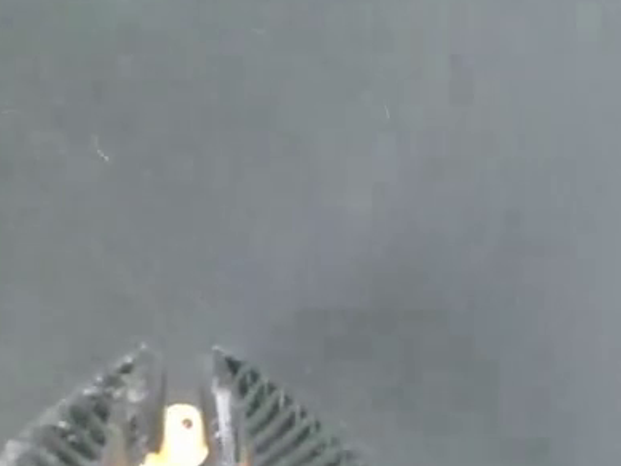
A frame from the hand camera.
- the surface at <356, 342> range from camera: 28 centimetres
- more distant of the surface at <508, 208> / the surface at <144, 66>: The surface at <508, 208>
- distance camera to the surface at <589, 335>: 31 centimetres
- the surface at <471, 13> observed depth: 30 centimetres
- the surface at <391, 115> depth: 28 centimetres
